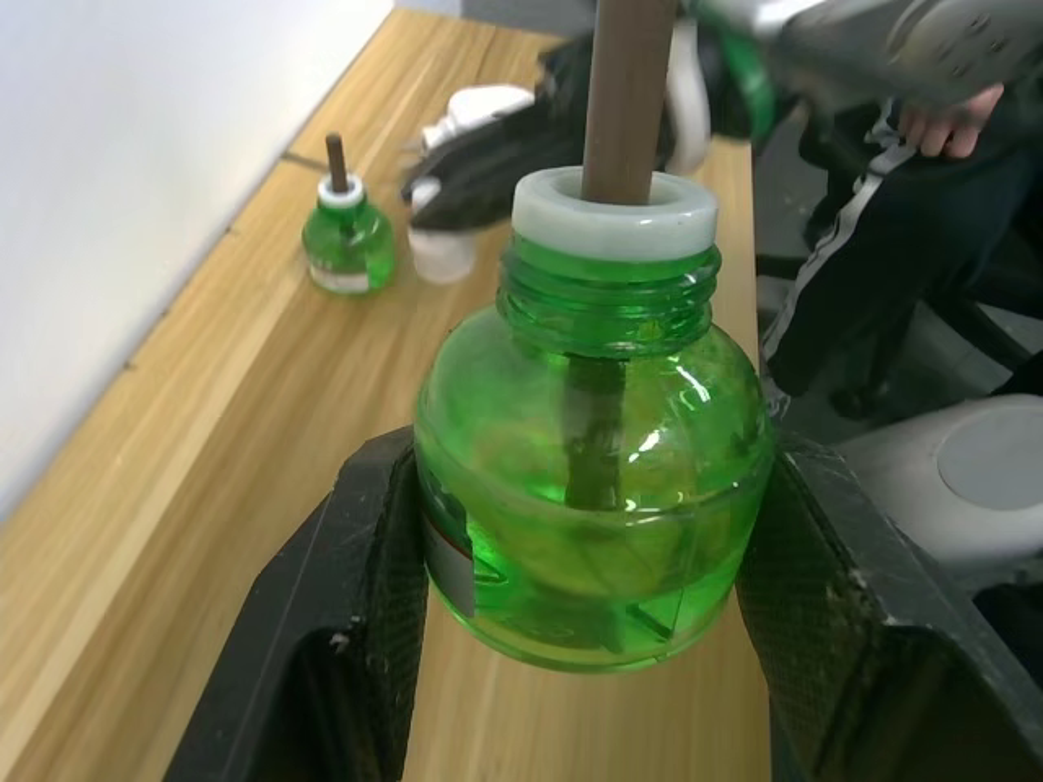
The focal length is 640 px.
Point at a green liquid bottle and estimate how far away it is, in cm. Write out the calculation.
Pixel: (349, 237)
Endpoints: (347, 176), (347, 294)
Apparent span = 294 - 176 = 118 px
True span ~ 6.2 cm
Distance from the camera = focal length * true span / apparent span = 640 * 6.2 / 118 = 33.6 cm
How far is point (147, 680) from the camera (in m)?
0.238
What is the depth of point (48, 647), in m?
0.242
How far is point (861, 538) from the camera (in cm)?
6.5
